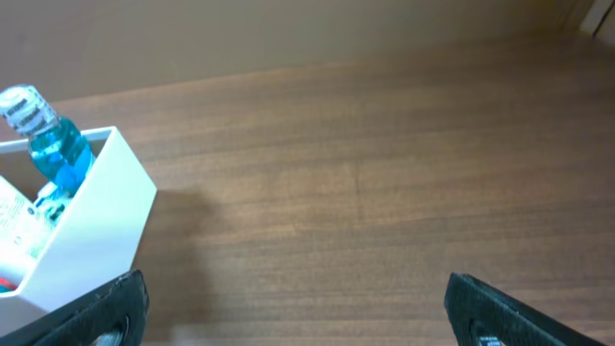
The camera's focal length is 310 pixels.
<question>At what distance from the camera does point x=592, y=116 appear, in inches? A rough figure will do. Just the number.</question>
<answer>16</answer>
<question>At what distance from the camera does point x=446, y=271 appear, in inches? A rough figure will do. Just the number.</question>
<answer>11</answer>
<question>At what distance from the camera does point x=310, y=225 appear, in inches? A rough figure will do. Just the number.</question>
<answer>13</answer>
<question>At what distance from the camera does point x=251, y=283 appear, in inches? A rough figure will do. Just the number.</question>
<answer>12</answer>
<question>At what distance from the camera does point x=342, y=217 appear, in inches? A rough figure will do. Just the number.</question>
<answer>13</answer>
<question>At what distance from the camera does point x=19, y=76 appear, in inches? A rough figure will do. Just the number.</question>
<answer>23</answer>
